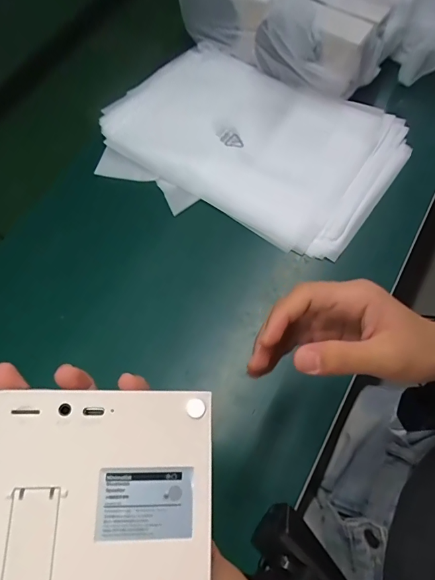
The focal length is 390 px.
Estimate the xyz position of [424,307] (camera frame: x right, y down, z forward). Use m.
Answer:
(0.860, 0.074, 1.608)

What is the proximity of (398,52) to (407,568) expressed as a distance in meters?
0.626

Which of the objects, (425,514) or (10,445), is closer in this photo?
(10,445)

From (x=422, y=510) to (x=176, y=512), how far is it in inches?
11.75

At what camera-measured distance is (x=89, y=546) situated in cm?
16.2

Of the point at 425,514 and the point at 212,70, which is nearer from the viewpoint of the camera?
the point at 425,514

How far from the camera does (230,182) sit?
0.503 m

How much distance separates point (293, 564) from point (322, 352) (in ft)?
0.424

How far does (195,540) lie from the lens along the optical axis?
0.168 metres

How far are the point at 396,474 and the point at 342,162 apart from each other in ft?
1.218

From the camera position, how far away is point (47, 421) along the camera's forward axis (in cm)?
17.3

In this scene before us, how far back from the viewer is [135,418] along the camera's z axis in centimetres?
17.8

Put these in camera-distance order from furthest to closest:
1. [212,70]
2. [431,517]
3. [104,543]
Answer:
[212,70] > [431,517] > [104,543]

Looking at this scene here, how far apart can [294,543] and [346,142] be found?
45.4cm

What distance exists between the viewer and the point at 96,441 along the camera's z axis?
17.3 cm

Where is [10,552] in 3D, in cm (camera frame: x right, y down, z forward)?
(-8.4, 10.7, 15.8)

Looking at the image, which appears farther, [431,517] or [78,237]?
[78,237]

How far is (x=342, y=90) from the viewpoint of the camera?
0.518m

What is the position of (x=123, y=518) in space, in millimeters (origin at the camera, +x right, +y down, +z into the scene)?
(-40, 98, 166)

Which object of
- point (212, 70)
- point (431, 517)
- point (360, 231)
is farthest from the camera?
point (212, 70)

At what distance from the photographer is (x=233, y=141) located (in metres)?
0.515

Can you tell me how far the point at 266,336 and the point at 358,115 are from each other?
39.5 centimetres

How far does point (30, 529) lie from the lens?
16.1 centimetres
